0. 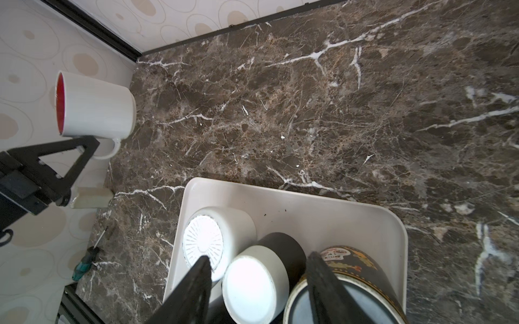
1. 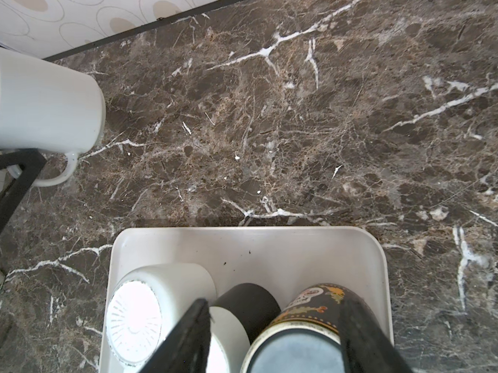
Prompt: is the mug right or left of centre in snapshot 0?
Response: left

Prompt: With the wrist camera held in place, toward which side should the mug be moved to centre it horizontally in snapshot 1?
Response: right

